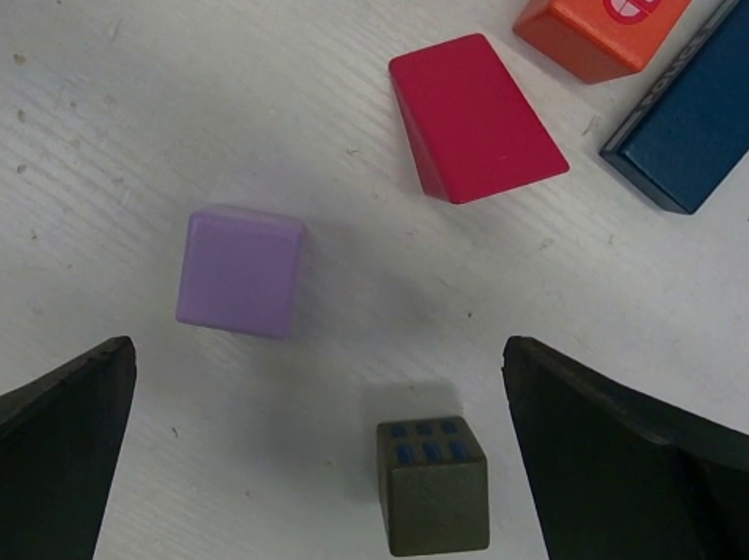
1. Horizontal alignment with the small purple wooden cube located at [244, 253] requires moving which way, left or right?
left
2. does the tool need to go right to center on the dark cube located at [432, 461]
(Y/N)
Y
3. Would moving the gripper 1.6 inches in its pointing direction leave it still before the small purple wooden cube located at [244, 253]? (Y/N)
N
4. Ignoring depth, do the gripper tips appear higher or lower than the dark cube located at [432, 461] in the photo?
higher
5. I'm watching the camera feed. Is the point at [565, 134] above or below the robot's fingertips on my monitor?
above
